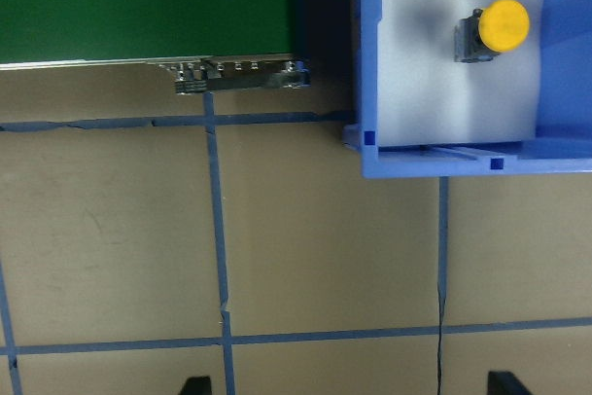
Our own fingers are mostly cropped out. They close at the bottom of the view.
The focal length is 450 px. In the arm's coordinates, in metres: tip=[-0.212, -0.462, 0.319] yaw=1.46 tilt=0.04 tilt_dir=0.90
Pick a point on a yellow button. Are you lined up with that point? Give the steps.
Yellow button: at (504, 20)
Where the gripper would land: (313, 233)
Gap right in the picture ≈ 0.144 m
Gap up in the picture ≈ 0.180 m
Picture right, in the arm's axes = (cos(yaw), sin(yaw)) = (cos(1.46), sin(1.46)) = (0.111, 0.994)
Picture up, in the arm's axes = (-sin(yaw), cos(yaw)) = (-0.994, 0.111)
Move = gap right * picture right + gap up * picture up = 0.144 * (0.111, 0.994) + 0.180 * (-0.994, 0.111) = (-0.163, 0.163) m
Target = tip + move = (-0.212, -0.462) + (-0.163, 0.163) = (-0.375, -0.299) m
Distance to move = sqrt((-0.163)^2 + 0.163^2) = 0.231 m
Lined up (within 0.02 m)? 0.231 >= 0.02, so no
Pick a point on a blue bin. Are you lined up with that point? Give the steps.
Blue bin: at (577, 127)
Where the gripper would land: (313, 233)
Gap right in the picture ≈ 0.220 m
Gap up in the picture ≈ 0.100 m
Picture right, in the arm's axes = (cos(yaw), sin(yaw)) = (cos(1.46), sin(1.46)) = (0.111, 0.994)
Picture up, in the arm's axes = (-sin(yaw), cos(yaw)) = (-0.994, 0.111)
Move = gap right * picture right + gap up * picture up = 0.220 * (0.111, 0.994) + 0.100 * (-0.994, 0.111) = (-0.075, 0.230) m
Target = tip + move = (-0.212, -0.462) + (-0.075, 0.230) = (-0.287, -0.232) m
Distance to move = sqrt((-0.075)^2 + 0.230^2) = 0.242 m
Lined up (within 0.02 m)? 0.242 >= 0.02, so no
